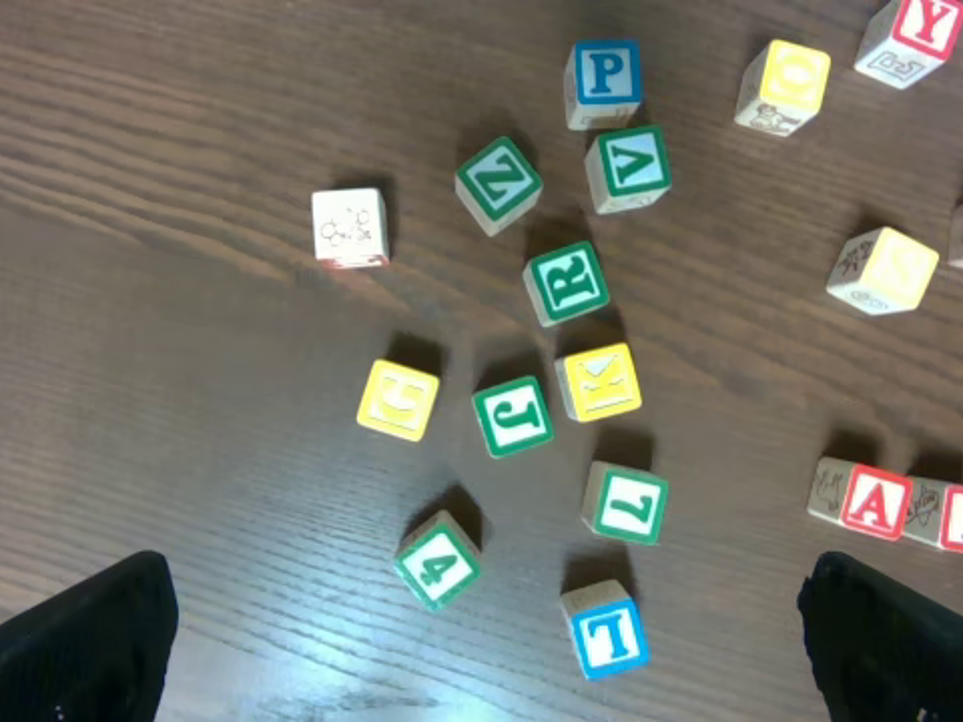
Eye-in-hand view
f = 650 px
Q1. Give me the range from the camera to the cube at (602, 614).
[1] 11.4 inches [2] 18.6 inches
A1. 1

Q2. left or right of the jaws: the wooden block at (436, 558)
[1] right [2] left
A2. 2

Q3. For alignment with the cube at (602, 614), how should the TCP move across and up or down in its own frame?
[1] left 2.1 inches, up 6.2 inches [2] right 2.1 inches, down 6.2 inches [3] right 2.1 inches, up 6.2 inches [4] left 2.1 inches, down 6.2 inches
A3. 2

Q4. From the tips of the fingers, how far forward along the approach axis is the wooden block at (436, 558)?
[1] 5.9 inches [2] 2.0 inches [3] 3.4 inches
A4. 1

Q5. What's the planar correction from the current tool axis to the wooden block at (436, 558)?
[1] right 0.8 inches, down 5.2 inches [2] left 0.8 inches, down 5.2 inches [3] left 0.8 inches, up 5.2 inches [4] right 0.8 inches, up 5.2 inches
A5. 2

